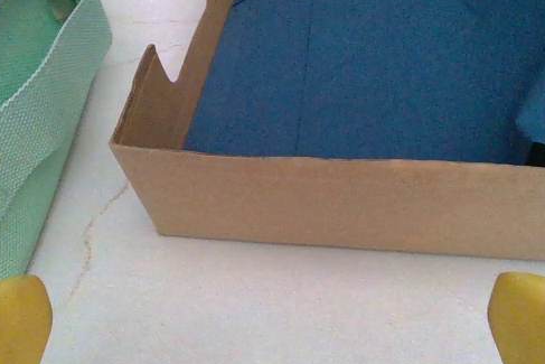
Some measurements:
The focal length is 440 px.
Fingertips: closer than 4 centimeters to the cardboard box @ (349, 203)? (yes/no)
=> no
